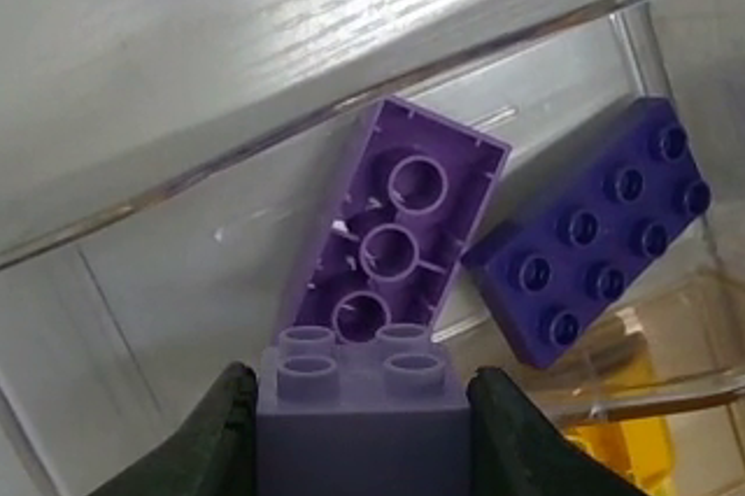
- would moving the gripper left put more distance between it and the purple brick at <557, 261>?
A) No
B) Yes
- B) Yes
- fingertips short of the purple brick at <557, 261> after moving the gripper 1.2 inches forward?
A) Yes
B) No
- A) Yes
